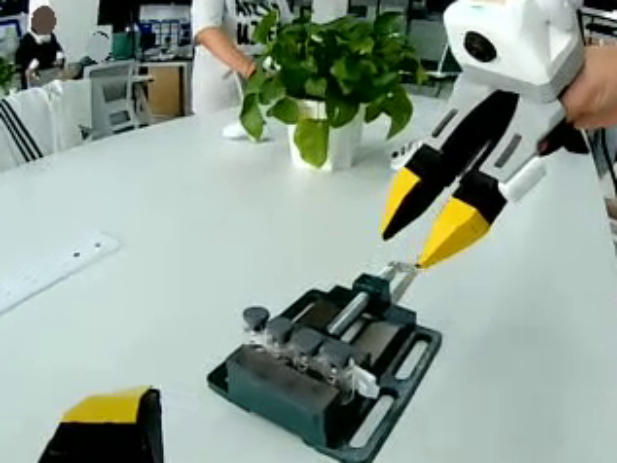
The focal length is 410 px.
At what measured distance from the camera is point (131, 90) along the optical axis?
110.81 inches

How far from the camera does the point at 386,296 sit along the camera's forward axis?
1.116 ft

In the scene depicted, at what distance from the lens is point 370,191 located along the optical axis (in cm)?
66.5

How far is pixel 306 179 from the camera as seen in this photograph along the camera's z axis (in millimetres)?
714

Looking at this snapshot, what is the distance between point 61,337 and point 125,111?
2.896 meters

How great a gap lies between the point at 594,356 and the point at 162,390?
367 mm

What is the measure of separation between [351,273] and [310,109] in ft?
1.151

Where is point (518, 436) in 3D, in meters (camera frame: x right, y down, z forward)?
(0.139, 0.146, 0.232)

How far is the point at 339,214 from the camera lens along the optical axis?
22.83 inches

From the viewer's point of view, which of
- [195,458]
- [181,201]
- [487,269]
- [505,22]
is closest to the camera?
[505,22]

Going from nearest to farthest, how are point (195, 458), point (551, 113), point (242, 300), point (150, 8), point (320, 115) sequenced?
point (551, 113), point (195, 458), point (242, 300), point (320, 115), point (150, 8)

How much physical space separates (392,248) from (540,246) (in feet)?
0.681

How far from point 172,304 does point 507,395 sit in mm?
310

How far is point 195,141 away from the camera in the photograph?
0.973m

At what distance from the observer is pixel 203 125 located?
45.24 inches

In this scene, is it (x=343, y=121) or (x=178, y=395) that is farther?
(x=343, y=121)

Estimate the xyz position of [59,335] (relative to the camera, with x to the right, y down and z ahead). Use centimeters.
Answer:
(-24.2, 9.8, 33.1)

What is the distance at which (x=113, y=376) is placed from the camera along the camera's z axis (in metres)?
0.294

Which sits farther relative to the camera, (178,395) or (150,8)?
(150,8)

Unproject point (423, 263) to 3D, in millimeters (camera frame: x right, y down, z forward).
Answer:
(70, 20, 244)

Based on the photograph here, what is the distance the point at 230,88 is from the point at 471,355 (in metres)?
1.425

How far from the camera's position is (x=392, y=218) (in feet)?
0.877

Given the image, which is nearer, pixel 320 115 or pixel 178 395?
pixel 178 395
